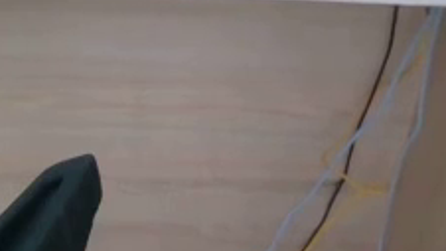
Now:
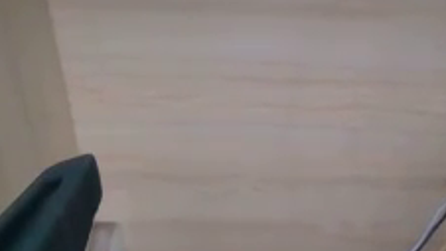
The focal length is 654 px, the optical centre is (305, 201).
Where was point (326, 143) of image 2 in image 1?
[181, 144]
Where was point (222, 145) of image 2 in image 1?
[73, 145]
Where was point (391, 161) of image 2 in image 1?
[253, 162]
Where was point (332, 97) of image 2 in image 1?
[177, 97]
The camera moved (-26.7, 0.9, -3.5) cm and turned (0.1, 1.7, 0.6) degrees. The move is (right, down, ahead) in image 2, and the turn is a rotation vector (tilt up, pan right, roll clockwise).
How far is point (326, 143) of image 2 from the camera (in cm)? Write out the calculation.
Match in image 1: (181, 144)
Lens distortion: small
Without the rotation = (181, 144) rotated by (-0.1, -1.7, -0.6) degrees = (160, 146)
Shift in x = 160 - 326 = -166 px
Pixels from centre = 160 - 305 = -145 px
Depth = (focal length · move right - pixels from centre · move ahead) / shift = (654 · (-26.7) - (-145) · (-3.5)) / (-166) = (-17461.8 - 507.5) / (-166) = -17969.3 / (-166) = 108.2 cm
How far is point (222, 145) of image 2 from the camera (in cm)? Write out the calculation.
Match in image 1: (73, 145)
Lens distortion: small
Without the rotation = (73, 145) rotated by (-0.1, -1.7, -0.6) degrees = (50, 148)
Shift in x = 50 - 222 = -172 px
Pixels from centre = 50 - 305 = -255 px
Depth = (focal length · move right - pixels from centre · move ahead) / shift = (654 · (-26.7) - (-255) · (-3.5)) / (-172) = (-17461.8 - 892.5) / (-172) = -18354.3 / (-172) = 106.7 cm
